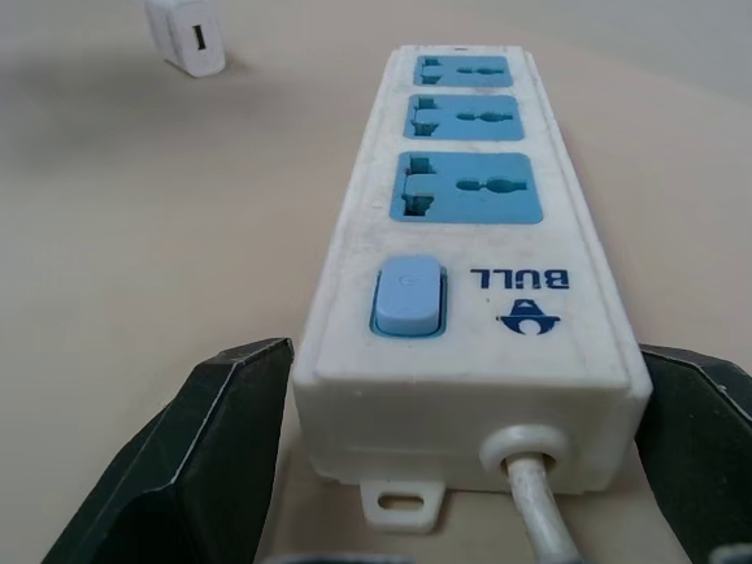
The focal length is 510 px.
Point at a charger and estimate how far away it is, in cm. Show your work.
Position in the image: (190, 30)
Endpoints: (154, 39), (217, 24)
Apparent size = sqrt((217 - 154)**2 + (39 - 24)**2) = 65 px
Real size ~ 3.5 cm
Distance = focal length * real size / apparent size = 510 * 3.5 / 65 = 27.5 cm
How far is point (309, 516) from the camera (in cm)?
10.0
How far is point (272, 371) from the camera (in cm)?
8.9
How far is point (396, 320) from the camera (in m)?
0.082
